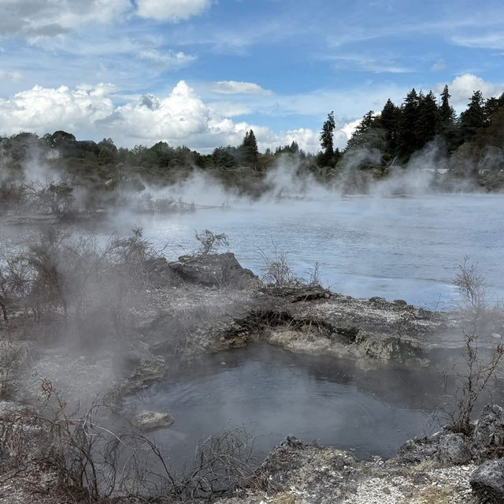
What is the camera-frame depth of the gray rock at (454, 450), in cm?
485.2
